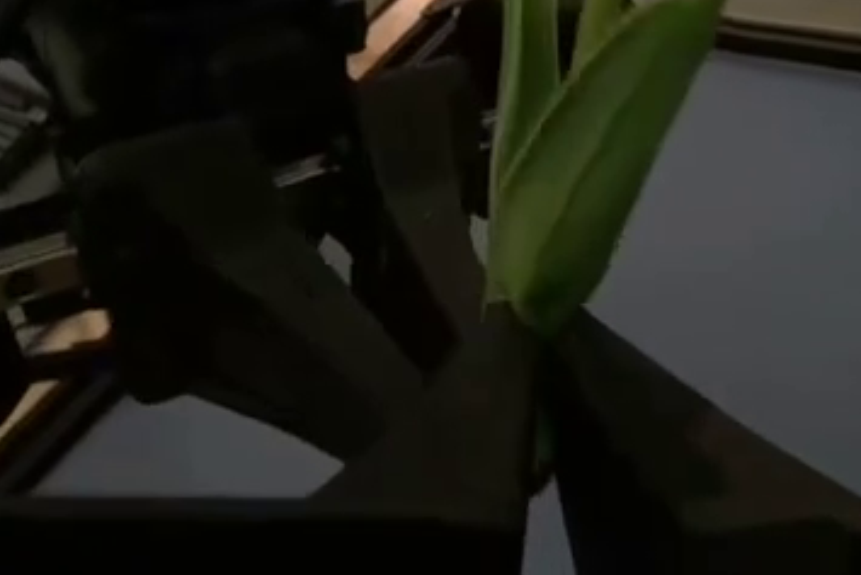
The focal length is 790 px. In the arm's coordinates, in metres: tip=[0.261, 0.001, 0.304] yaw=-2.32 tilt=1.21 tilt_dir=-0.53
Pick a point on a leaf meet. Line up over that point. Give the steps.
Leaf meet: pixel (529, 306)
Spot straight below the gripper: (544, 335)
Gap right in the image ~ 0.003 m
Gap up in the image ~ -0.004 m
Image right, in the arm's axes = (cos(yaw), sin(yaw)) = (cos(-2.32), sin(-2.32)) = (-0.681, -0.732)
Image up, in the arm's axes = (-sin(yaw), cos(yaw)) = (0.732, -0.681)
Move = gap right * image right + gap up * image up = 0.003 * (-0.681, -0.732) + (-0.004) * (0.732, -0.681) = (-0.005, 0.001) m
Target = tip + move = (0.261, 0.001) + (-0.005, 0.001) = (0.256, 0.002) m
Length of the move = sqrt((-0.005)**2 + 0.001**2) = 0.005 m
Lined up to begin with (within 0.02 m)? 0.005 < 0.02, so yes
